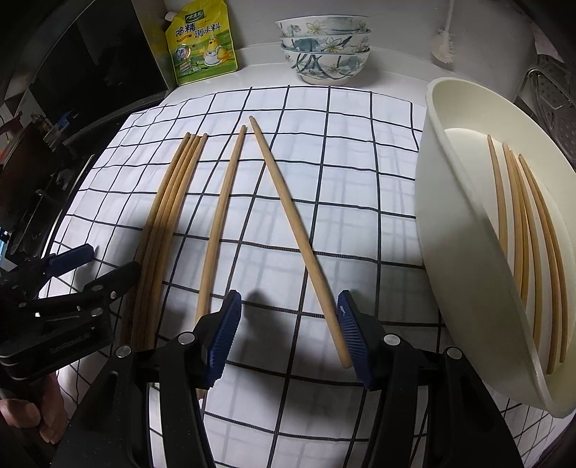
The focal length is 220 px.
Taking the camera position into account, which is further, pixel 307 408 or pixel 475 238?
pixel 307 408

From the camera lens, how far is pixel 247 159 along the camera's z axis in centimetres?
18.1

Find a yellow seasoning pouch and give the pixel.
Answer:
(201, 46)

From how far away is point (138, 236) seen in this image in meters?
0.161

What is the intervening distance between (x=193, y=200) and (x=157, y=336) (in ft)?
0.362

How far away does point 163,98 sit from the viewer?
286 mm

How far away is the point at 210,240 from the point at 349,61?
246 millimetres

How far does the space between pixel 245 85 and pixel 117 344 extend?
1.146ft

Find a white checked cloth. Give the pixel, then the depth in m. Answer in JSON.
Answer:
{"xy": [360, 172], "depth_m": 0.165}

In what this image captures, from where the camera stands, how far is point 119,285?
0.115 m

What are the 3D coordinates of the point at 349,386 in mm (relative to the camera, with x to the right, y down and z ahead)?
(35, 81, 106)

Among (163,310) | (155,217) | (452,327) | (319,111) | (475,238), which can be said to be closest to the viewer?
(475,238)

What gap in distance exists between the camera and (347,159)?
0.564 feet

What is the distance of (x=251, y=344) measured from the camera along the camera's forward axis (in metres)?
0.121

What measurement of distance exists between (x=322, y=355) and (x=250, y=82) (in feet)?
1.144

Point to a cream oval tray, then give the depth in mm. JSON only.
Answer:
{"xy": [464, 288], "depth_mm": 74}

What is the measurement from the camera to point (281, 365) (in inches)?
4.51

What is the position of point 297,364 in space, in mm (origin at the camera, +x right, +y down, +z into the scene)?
(5, 68, 114)

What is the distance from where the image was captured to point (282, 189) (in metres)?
0.162

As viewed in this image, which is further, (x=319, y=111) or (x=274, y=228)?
(x=319, y=111)
